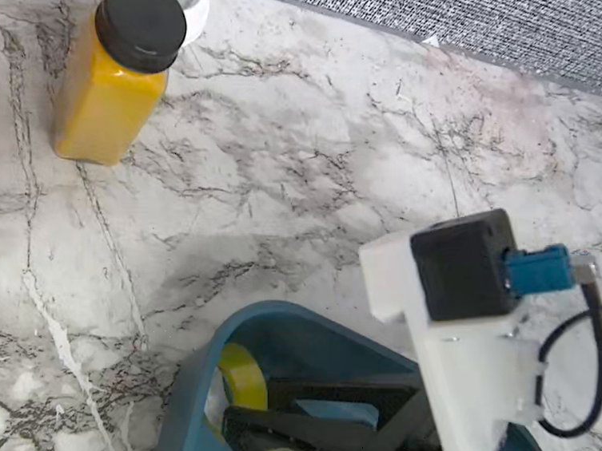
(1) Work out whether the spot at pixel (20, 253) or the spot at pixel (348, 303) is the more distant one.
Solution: spot at pixel (348, 303)
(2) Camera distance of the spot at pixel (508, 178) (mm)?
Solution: 577
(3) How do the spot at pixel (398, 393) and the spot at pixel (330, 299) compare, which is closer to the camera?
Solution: spot at pixel (398, 393)
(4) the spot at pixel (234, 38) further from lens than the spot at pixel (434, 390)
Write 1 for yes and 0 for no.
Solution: 1
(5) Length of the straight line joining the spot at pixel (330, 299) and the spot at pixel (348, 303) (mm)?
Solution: 16
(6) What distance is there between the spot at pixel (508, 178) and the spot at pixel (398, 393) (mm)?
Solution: 372
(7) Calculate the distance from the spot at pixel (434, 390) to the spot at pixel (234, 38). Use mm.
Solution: 306
